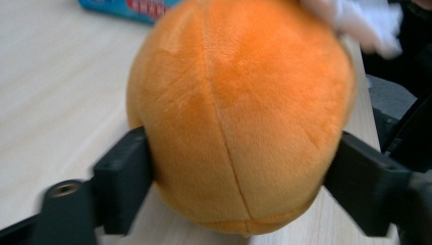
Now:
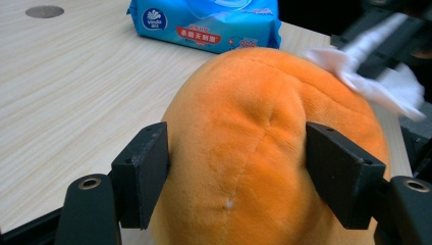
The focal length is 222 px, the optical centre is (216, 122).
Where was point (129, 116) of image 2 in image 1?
[61, 102]
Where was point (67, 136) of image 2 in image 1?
out of view
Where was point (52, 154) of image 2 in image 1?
out of view
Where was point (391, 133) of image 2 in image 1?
[360, 114]
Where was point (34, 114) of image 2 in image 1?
out of view
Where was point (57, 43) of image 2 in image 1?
out of view
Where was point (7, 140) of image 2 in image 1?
out of view
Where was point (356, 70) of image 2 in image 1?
moved
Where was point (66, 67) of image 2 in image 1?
out of view
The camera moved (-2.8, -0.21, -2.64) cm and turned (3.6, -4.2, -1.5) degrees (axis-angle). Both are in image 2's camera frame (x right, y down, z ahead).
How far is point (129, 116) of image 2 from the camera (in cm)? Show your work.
In image 1: (61, 102)
Lens distortion: small
Without the rotation = (61, 102) rotated by (-3.6, 4.2, 1.5) degrees = (85, 113)
Shift in x = 85 - 129 = -44 px
Pixels from centre = 85 - 216 = -131 px
Depth = (focal length · move right - pixels from centre · move ahead) / shift = (222 · (-2.8) - (-131) · (-2.64)) / (-44) = (-621.6 - 345.84) / (-44) = -967.44 / (-44) = 22.0 cm
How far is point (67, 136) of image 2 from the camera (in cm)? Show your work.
In image 1: out of view, so can't triangulate
Depth by eye ≈ 18.9 cm
